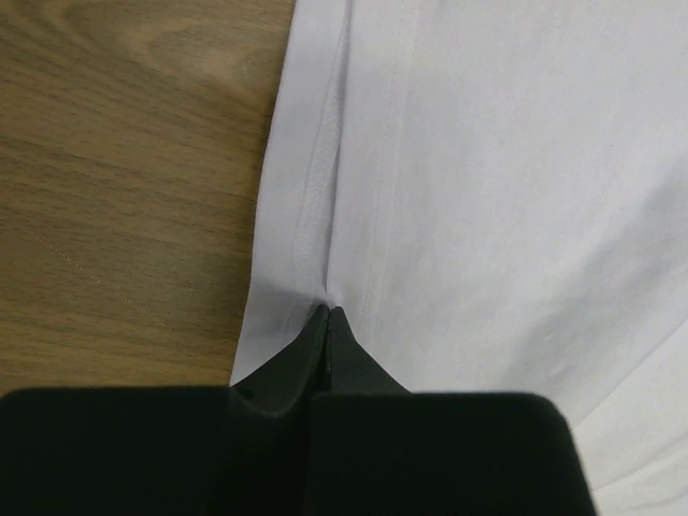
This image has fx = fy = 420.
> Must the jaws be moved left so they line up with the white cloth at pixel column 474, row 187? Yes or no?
No.
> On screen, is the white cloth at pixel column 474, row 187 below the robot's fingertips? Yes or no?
No.
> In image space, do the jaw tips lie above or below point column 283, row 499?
Above.
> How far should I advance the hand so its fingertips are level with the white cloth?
Roughly 3.3 cm.
